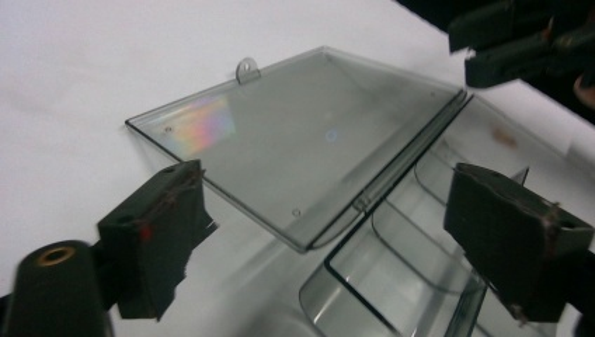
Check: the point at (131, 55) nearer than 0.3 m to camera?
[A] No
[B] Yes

B

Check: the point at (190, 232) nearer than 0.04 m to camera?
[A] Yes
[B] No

B

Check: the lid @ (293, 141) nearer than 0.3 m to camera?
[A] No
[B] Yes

B

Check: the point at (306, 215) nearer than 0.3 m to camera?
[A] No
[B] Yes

B

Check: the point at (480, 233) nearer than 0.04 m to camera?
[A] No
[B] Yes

A

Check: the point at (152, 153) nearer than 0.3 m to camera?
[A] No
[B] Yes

B

